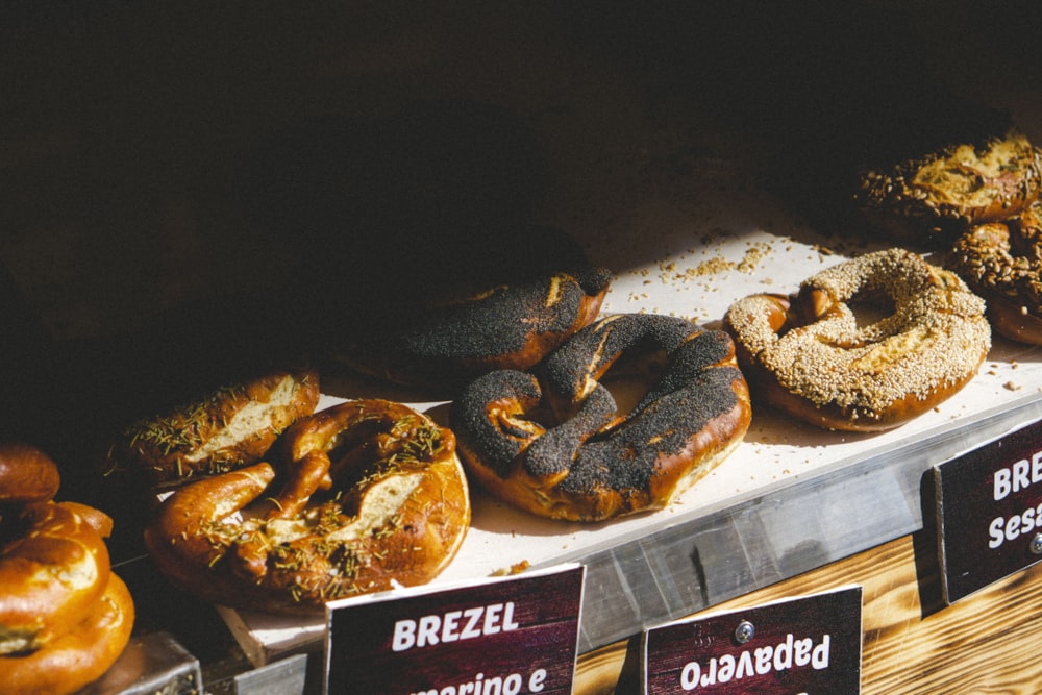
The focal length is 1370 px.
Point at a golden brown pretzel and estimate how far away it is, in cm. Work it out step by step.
Pixel: (323, 513)
Edges: (157, 563), (461, 472)
Size in pixels = sqrt((461 - 157)^2 + (563 - 472)^2) = 317 px
True size ≈ 15.0 cm
Distance = focal length * true size / size in pixels = 1370 * 15.0 / 317 = 64.8 cm
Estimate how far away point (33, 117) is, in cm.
88.0
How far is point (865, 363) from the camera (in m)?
0.76
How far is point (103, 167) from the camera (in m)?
0.87
